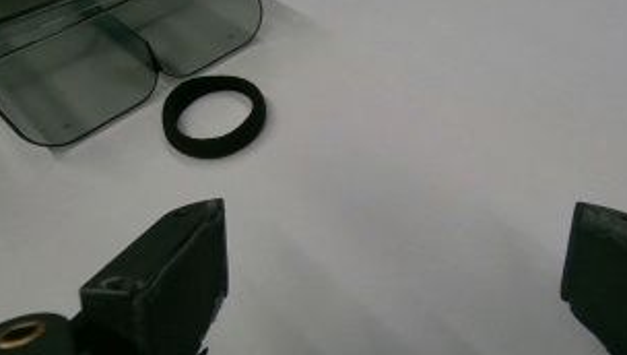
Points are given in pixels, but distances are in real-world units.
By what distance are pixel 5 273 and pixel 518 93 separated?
208mm

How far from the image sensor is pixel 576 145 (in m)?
0.166

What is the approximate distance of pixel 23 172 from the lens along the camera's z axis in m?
0.192

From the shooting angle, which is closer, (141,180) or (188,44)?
(141,180)

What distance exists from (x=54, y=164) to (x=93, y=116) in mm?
25

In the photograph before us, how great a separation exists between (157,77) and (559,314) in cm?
18.6

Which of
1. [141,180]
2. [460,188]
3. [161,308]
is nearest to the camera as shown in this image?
[161,308]

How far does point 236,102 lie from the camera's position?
0.667 feet

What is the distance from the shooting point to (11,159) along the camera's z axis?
0.198 meters

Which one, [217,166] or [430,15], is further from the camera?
[430,15]

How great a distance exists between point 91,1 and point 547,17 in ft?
0.687

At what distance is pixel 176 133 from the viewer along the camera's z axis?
0.617ft

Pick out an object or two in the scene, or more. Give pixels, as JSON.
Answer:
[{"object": "ring band", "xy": [215, 116]}]

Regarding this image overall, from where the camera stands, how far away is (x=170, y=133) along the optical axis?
0.620 feet

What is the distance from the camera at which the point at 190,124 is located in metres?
0.198

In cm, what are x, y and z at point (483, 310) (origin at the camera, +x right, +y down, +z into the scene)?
(5.1, 4.0, 12.9)

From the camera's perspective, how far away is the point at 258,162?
0.180 m

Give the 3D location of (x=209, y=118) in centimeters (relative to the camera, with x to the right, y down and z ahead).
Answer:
(-4.4, -2.5, 19.9)
